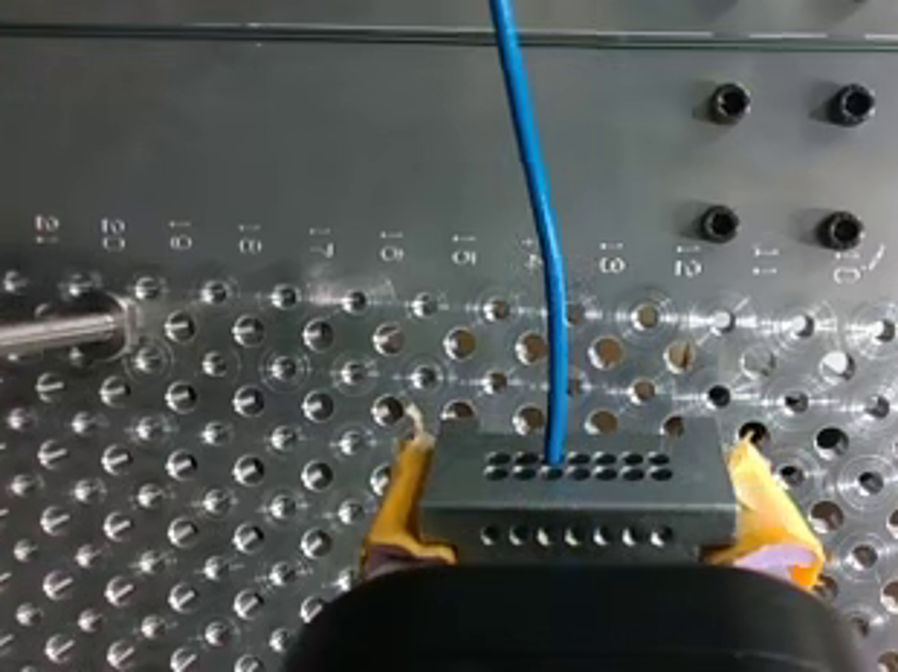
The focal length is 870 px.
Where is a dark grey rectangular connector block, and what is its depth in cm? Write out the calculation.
Pixel: (635, 505)
Endpoints: (424, 490), (731, 490)
Span in pixels = 731 - 424 = 307 px
Real span ≈ 4.0 cm
Depth = focal length × real span / span in pixels = 870 × 4.0 / 307 = 11.3 cm
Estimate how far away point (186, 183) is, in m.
0.241
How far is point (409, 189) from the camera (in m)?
0.234
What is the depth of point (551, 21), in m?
0.224
